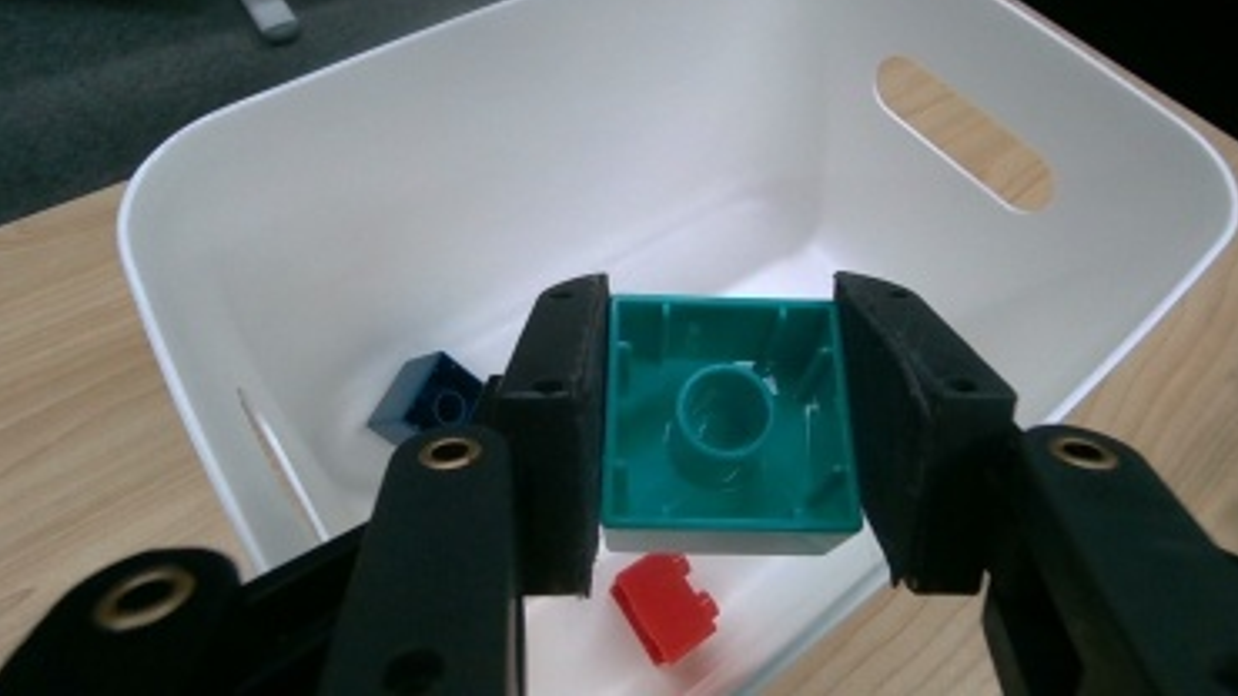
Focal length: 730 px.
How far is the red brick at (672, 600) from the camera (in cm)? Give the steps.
Physical size ≈ 2.4 cm
Opposite edges: (633, 626), (694, 586)
Apparent size = √((694 − 633)² + (626 − 586)²) = 73 px
Distance = focal length × physical size ÷ apparent size = 730 × 2.4 ÷ 73 = 24.0 cm
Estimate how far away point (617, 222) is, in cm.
32.8
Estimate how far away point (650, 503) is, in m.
0.092
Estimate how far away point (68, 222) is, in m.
0.336
